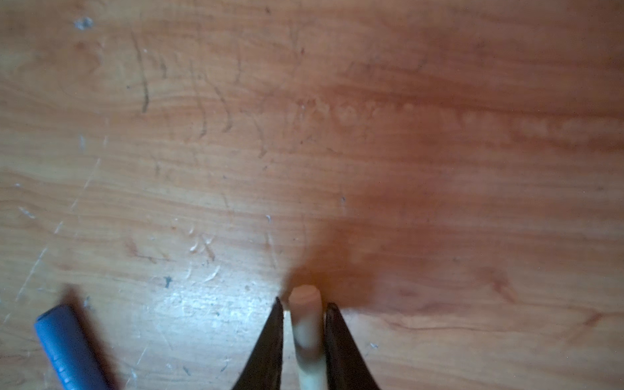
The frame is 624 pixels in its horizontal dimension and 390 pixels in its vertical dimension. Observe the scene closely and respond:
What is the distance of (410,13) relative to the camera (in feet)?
0.25

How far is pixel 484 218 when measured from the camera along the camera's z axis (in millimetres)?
90

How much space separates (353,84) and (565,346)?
135mm

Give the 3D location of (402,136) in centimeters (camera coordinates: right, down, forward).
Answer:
(3.4, -2.1, 8.5)

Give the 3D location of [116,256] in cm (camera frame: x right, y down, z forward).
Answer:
(-9.3, 2.7, 10.3)

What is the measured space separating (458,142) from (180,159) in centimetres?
11.0

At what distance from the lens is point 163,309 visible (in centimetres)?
10.7

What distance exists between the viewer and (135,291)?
0.11 metres

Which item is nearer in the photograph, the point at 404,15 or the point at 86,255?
the point at 404,15

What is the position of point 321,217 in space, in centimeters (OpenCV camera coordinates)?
(0.4, 0.8, 9.3)

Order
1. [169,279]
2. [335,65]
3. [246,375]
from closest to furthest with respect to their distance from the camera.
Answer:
[246,375] → [335,65] → [169,279]

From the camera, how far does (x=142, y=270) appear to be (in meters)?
0.10

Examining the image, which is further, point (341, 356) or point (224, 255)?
point (224, 255)

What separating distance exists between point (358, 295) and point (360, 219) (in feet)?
0.11

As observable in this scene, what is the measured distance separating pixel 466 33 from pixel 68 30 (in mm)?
151

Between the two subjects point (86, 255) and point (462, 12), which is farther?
point (86, 255)

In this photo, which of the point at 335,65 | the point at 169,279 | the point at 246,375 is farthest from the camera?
the point at 169,279

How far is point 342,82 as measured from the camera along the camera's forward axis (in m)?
0.08

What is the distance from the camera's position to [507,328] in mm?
99

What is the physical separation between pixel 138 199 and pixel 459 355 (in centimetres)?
15.6

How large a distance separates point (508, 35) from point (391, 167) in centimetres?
5.5

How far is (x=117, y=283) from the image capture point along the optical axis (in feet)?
0.35

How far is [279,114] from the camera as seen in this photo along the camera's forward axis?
0.09 metres
